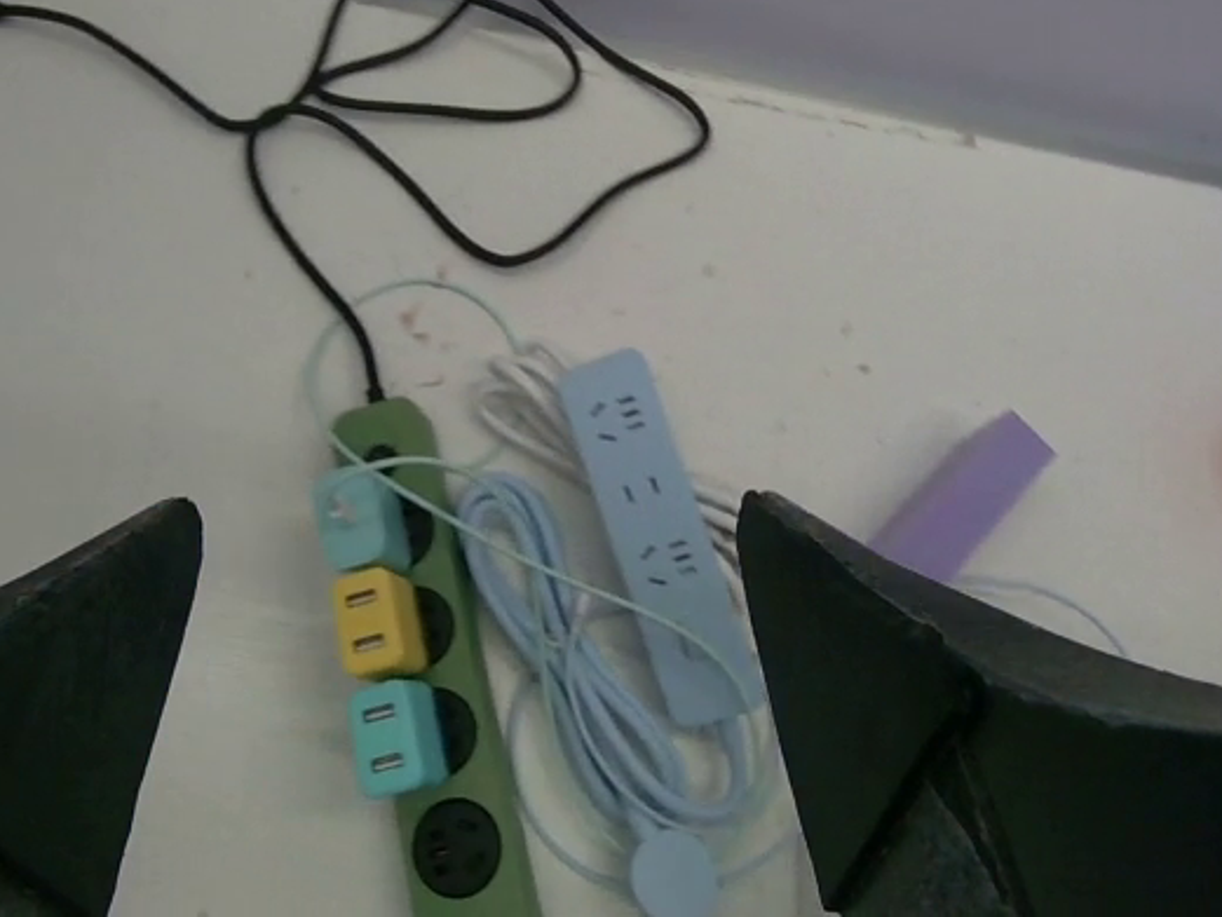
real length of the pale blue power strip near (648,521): 171 millimetres
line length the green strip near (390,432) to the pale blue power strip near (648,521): 131 millimetres
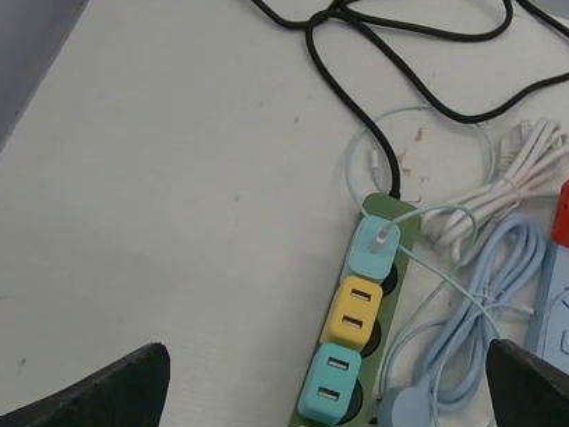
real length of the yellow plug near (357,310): 42 millimetres
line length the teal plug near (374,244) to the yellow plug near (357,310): 43 millimetres
